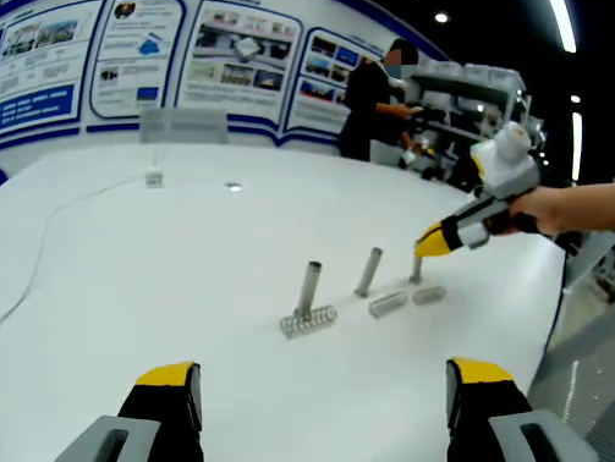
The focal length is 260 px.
Compare the depth of pixel x=256, y=385 and pixel x=287, y=319; which is closer to the camera?
Pixel x=256, y=385
distance from camera to pixel x=400, y=93?
1.434 m
I'm checking: pixel x=125, y=229 further than 0.5 m from the camera? Return a boolean.
False
depth check: pixel x=121, y=328 vs pixel x=492, y=270, which is farther
Pixel x=492, y=270
Tell me how far into the scene pixel x=412, y=158 sits, measured from the camera.
1.573 m
How far apart are pixel x=412, y=158 and pixel x=125, y=229 in real space, point to point?
1.660 m
I'm wondering how far pixel x=121, y=328 is from pixel x=400, y=93.
1.767 m
